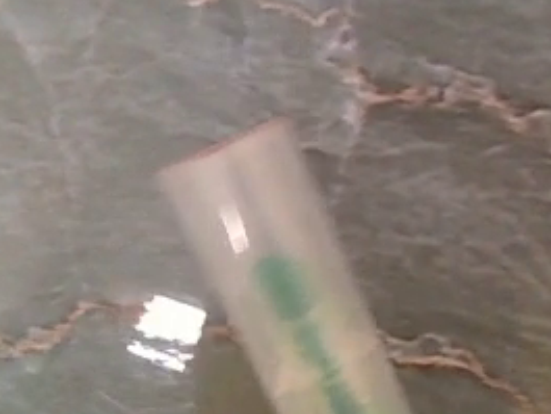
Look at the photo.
Question: Camera-to-point column 331, row 215 range?
Answer: Roughly 8.4 cm

Question: Camera-to-point column 15, row 105 range?
Answer: Roughly 8.8 cm

Question: Camera-to-point column 520, row 288 range?
Answer: Roughly 8.1 cm

Question: Camera-to-point column 489, row 175 range?
Answer: Roughly 7.9 cm

Question: Camera-to-point column 96, row 213 range?
Answer: Roughly 8.9 cm

Question: Camera-to-point column 42, row 383 range?
Answer: Roughly 9.5 cm

